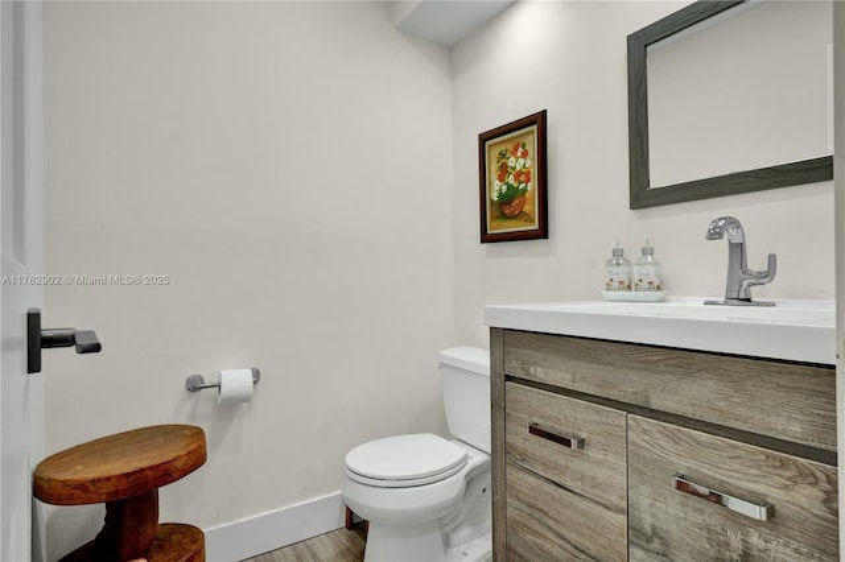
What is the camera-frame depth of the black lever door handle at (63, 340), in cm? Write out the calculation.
Edge pixels: (26, 343), (101, 343)
Actual size parallel to the image plane ≈ 9.7 cm
Apparent size = 101 - 26 = 75 px
Focal length ≈ 480 px
Distance from the camera = focal length * actual size / apparent size = 480 * 9.7 / 75 = 62.1 cm
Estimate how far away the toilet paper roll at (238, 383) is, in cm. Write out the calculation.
Edge pixels: (219, 386), (254, 386)
Actual size parallel to the image plane ≈ 12.6 cm
Apparent size = 254 - 219 = 35 px
Distance from the camera = focal length * actual size / apparent size = 480 * 12.6 / 35 = 172.8 cm
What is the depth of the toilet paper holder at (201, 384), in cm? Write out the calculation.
Edge pixels: (185, 384), (260, 375)
Actual size parallel to the image plane ≈ 27.1 cm
Apparent size = sqrt((260 - 185)^2 + (384 - 375)^2) = 76 px
Distance from the camera = focal length * actual size / apparent size = 480 * 27.1 / 76 = 171.2 cm
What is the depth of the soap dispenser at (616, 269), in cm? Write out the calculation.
Edge pixels: (618, 240), (618, 291)
Actual size parallel to the image plane ≈ 16.6 cm
Apparent size = 291 - 240 = 51 px
Distance from the camera = focal length * actual size / apparent size = 480 * 16.6 / 51 = 156.2 cm
